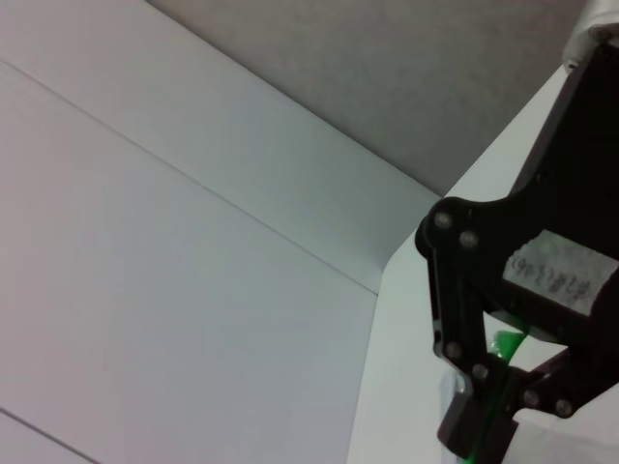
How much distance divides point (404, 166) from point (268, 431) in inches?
24.28

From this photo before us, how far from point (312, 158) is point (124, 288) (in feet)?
1.409

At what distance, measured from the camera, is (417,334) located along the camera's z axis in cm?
56.7

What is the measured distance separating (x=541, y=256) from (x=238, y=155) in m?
0.694

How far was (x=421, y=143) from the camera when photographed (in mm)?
1004

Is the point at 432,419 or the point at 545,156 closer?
the point at 545,156

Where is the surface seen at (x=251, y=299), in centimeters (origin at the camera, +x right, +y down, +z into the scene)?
(-5.6, 7.1, 64.7)

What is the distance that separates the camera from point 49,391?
467 mm

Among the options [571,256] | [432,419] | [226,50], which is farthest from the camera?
[226,50]

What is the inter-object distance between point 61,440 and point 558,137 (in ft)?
1.374

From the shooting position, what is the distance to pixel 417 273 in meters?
0.675

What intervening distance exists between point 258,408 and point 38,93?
449 millimetres

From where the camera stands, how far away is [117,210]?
63.7 cm

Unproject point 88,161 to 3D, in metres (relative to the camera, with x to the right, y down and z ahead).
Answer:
(-0.240, -0.081, 0.664)

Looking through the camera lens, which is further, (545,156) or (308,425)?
(308,425)

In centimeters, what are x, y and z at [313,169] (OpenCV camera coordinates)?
(1.6, -9.9, 89.7)

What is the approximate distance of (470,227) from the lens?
6.27 inches

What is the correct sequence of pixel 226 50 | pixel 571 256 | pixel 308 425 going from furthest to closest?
pixel 226 50 → pixel 308 425 → pixel 571 256

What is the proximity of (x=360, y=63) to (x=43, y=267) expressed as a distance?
60.3 centimetres

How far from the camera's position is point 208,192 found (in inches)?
28.79

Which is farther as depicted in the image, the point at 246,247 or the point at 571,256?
the point at 246,247

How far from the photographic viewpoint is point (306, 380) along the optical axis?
0.608 metres

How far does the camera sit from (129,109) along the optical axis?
76.6 cm
